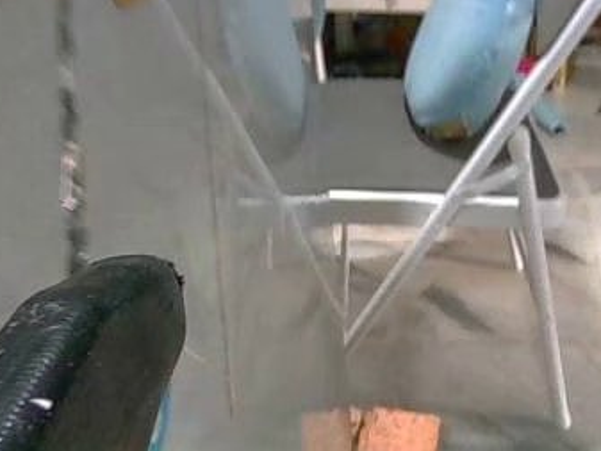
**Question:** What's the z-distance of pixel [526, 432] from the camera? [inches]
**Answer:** 41.5

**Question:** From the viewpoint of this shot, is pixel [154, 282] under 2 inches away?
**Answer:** No.

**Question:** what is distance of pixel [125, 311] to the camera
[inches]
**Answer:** 3.3

